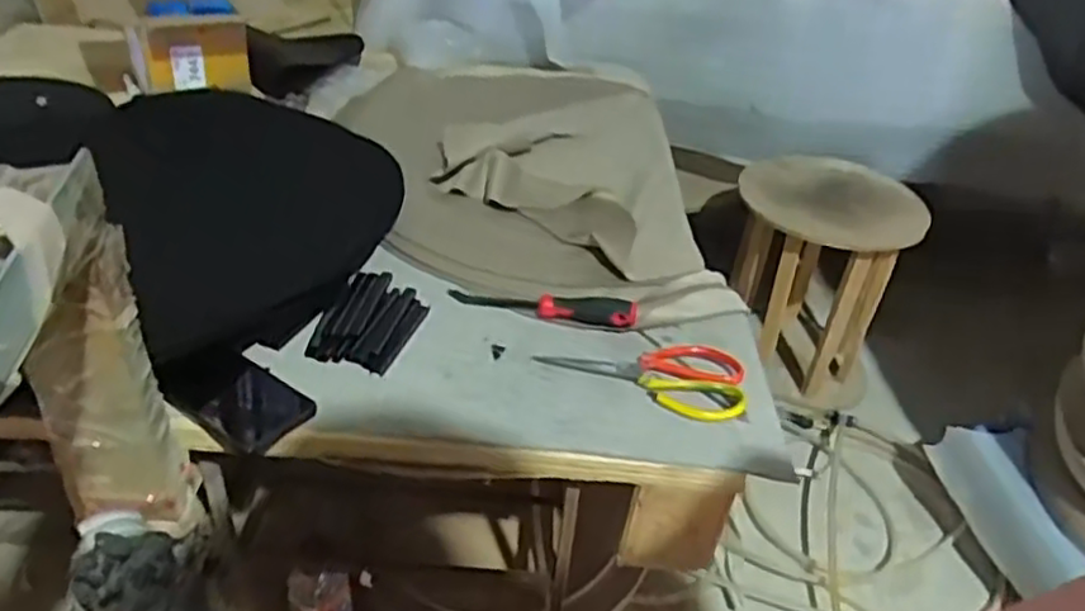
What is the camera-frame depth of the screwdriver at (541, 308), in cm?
86.2
